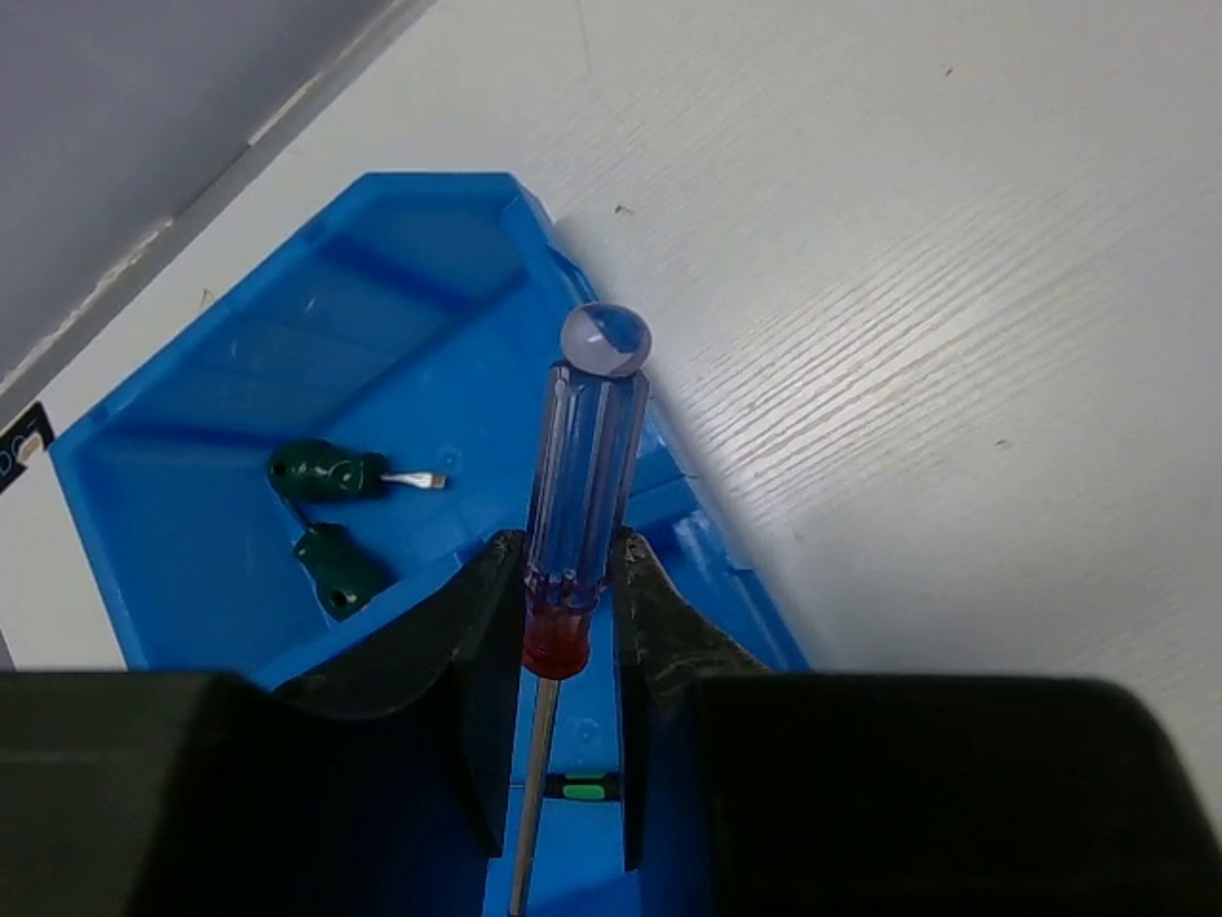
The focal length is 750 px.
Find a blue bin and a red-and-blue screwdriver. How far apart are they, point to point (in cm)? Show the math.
Blue bin: at (396, 333), depth ≈ 37.3 cm
Red-and-blue screwdriver: at (596, 383), depth ≈ 11.6 cm
Offset across the image ≈ 11.3 cm
Depth offset = 37.3 − 11.6 = 25.7 cm
Distance = √(offset across the image² + depth offset²) = √(11.3² + 25.7²) = 28.1 cm
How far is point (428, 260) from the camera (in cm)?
33.1
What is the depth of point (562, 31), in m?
0.378
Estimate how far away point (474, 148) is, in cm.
39.2
